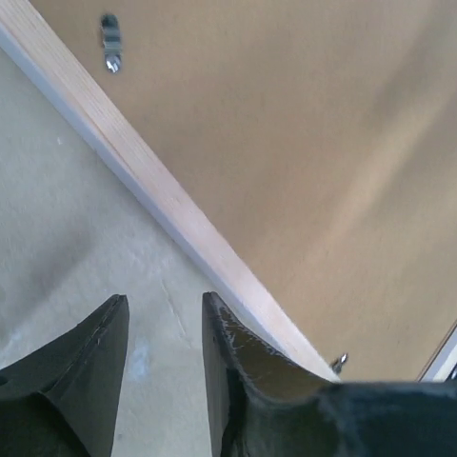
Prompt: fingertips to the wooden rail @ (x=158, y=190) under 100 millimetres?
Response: yes

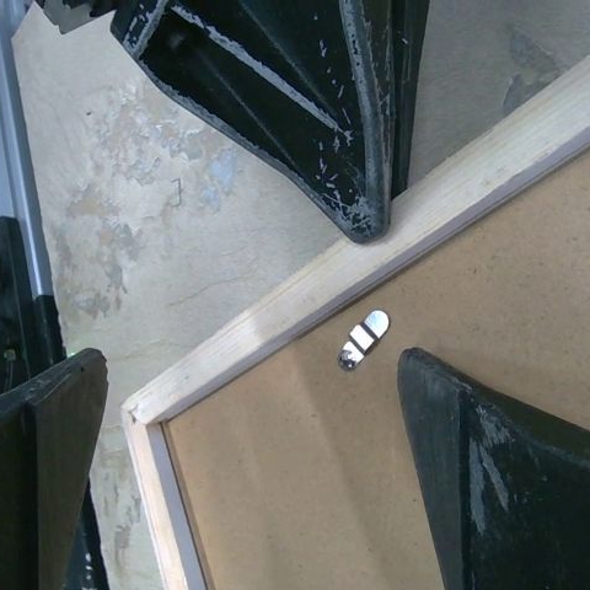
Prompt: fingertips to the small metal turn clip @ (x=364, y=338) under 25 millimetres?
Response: no

